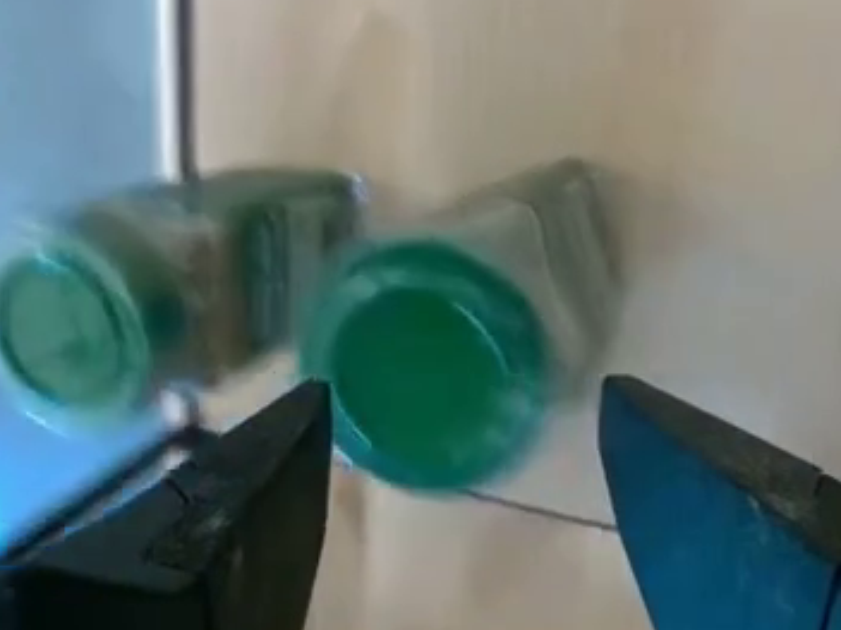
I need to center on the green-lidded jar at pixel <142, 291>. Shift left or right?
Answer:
Left.
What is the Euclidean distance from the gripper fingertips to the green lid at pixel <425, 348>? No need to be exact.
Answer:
2 cm.
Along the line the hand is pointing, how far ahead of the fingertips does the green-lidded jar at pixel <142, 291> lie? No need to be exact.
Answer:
4 cm.
